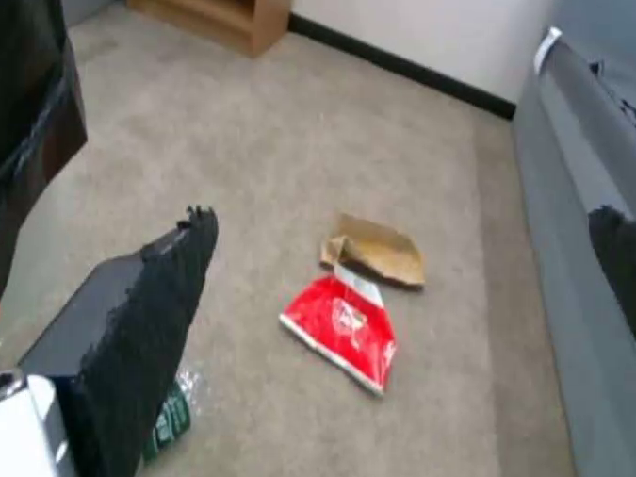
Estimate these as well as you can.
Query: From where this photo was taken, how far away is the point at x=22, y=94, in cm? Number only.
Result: 28.5
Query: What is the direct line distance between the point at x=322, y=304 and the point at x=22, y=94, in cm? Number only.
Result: 44.3
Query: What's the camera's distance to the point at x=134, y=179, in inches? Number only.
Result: 33.5
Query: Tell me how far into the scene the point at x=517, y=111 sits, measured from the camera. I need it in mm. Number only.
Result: 1431
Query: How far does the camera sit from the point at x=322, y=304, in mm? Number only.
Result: 667
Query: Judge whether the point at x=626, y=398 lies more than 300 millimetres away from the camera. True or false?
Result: true
